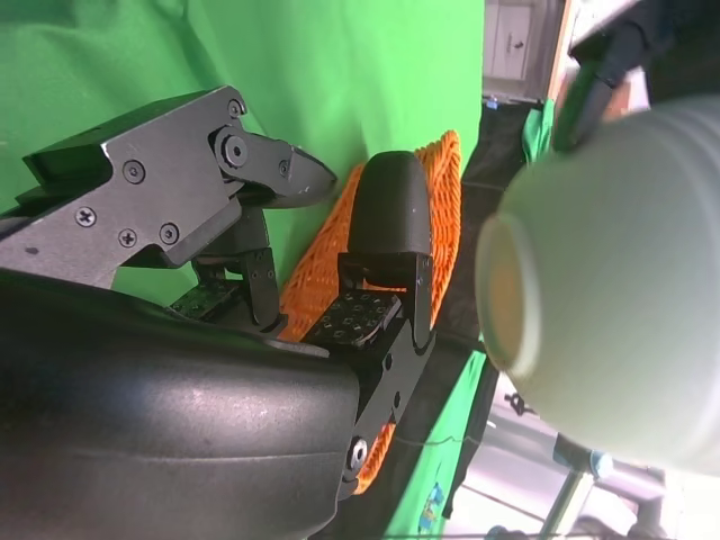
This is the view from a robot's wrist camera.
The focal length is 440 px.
Please tell me the depth of the basket at 326,281 as seen from the camera. I need it in centimeters.
Around 32.7 centimeters.
Camera distance of point 7,174? I need it in centimeters.
Around 15.2 centimeters.
How far is point 280,320 from the basket at 326,281? I need it in centimeters.
That's roughly 17.3 centimeters.
Tell me if point 660,396 is nearer to the camera than 40 centimeters. True or false?
True
How far away from the viewer does point 45,125 sit? I need it in centimeters.
Close to 15.9 centimeters.
Estimate how far from the lens point 496,100 is. I need it in centimeters.
133.1 centimeters from the camera.
Point 280,320 nearer to the lens than point 606,79? True or false?
True
